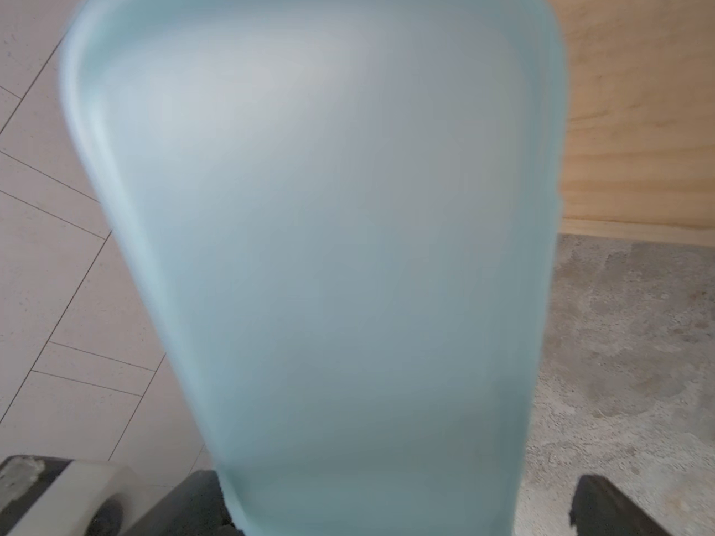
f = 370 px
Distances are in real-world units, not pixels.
distance the spot at 78,201 and the spot at 127,118
=> about 570 mm
Is the spot at 127,118 less than 90 mm away from where the picture was taken? Reply YES or NO.
=> YES
Estimate how far the spot at 33,154 lies from the spot at 59,347 in the physical scene.
=> about 230 mm
Estimate the camera's range to the spot at 59,347.
=> about 538 mm
Of the spot at 33,154 and the spot at 560,478, which has the smaller depth?
=> the spot at 560,478
The spot at 59,258 closer than 1100 mm to the lens? Reply YES or NO.
=> YES
Is the spot at 44,467 more remote from the camera than the spot at 78,201? Reply YES or NO.
=> NO
